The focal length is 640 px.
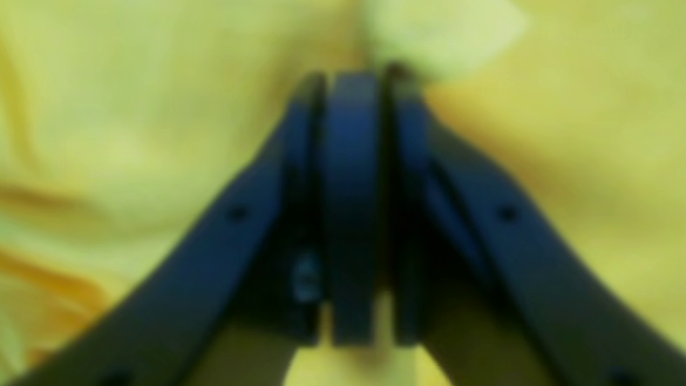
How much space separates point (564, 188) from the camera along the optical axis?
14.6 centimetres

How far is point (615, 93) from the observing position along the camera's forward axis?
14.2 centimetres

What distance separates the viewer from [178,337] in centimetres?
6.6

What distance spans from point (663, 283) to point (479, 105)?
58mm

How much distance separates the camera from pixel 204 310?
0.228 ft

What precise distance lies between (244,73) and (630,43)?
0.09 metres

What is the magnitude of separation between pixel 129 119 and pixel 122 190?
0.057 feet

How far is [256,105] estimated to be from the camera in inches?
5.91

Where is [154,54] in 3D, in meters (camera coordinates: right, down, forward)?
(-0.045, -0.034, 0.156)

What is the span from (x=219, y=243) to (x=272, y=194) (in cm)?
1.2

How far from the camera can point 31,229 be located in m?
0.17

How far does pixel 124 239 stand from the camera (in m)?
0.16

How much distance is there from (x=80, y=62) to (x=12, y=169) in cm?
3.3

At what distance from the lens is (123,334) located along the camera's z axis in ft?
0.22

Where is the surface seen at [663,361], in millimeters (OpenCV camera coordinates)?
(30, 16, 59)

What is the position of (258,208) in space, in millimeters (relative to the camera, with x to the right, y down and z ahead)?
(-11, 2, 87)

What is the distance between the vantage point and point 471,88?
0.14 m

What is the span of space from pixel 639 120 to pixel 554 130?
1.9 centimetres
